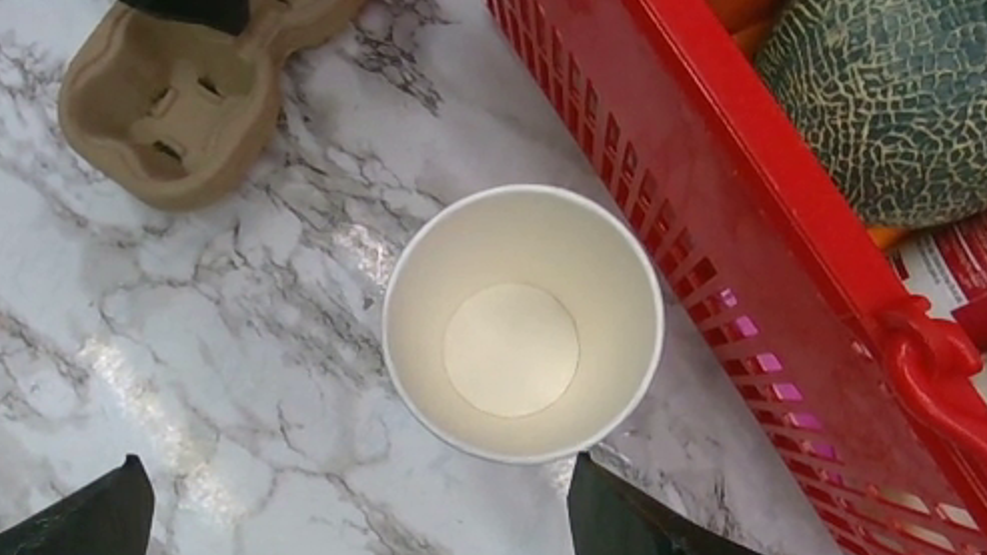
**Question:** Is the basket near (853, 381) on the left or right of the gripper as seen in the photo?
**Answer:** right

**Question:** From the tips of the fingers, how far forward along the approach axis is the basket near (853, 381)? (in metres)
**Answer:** 0.084

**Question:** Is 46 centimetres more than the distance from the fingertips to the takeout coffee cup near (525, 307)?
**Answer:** yes

